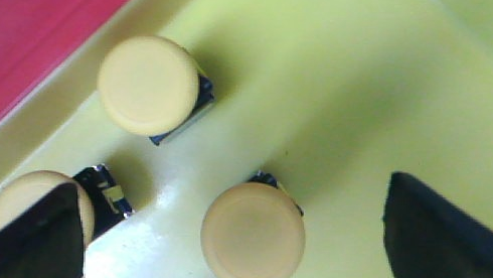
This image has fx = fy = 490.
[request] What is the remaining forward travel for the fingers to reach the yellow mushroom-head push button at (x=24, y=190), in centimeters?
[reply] 6.3cm
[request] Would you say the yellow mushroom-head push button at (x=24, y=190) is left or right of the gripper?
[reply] left
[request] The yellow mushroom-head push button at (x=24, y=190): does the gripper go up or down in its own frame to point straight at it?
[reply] down
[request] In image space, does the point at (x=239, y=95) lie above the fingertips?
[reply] yes
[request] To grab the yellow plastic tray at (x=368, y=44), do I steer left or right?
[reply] right
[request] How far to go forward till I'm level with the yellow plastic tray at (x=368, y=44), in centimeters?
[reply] 14.9cm
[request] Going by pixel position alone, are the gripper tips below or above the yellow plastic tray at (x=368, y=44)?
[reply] below
